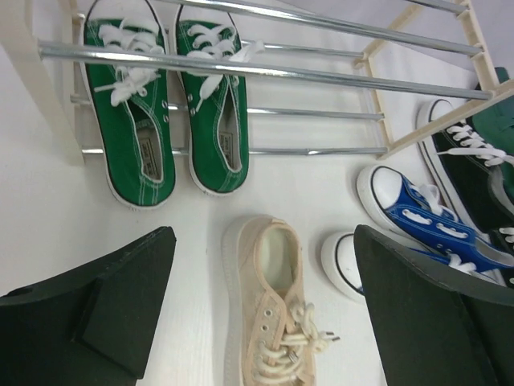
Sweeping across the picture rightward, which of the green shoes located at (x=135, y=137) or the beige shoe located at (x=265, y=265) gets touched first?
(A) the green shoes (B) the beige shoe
A

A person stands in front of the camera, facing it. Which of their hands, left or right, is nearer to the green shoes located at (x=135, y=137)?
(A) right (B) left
A

